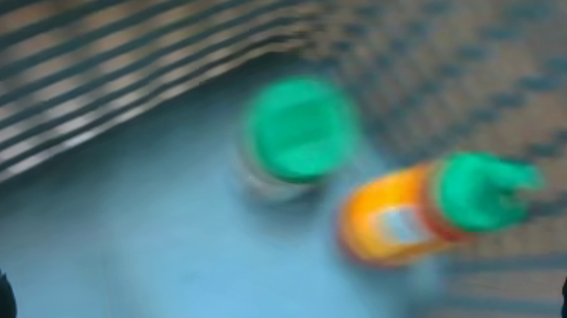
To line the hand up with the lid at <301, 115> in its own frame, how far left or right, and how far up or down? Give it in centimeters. right by 0.1 / down by 6.7
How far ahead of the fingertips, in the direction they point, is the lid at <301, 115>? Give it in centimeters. 21.1
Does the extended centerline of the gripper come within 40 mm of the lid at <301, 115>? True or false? false
